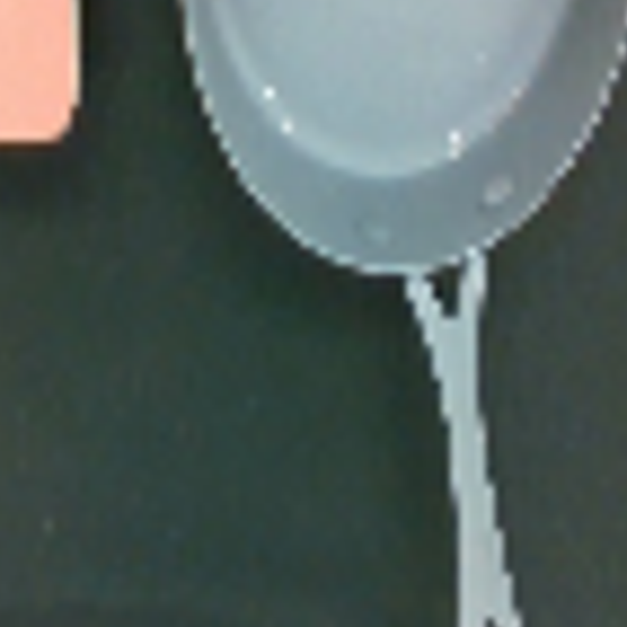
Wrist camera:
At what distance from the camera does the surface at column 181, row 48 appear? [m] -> Estimated at 0.309 m.
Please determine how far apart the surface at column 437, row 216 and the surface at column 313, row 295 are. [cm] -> That's roughly 4.8 cm.
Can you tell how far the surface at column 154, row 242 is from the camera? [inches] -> Maybe 12.8 in.
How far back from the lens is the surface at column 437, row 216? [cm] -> The depth is 30.7 cm.
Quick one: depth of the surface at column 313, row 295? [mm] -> The depth is 336 mm.
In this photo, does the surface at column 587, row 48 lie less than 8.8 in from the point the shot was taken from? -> nope
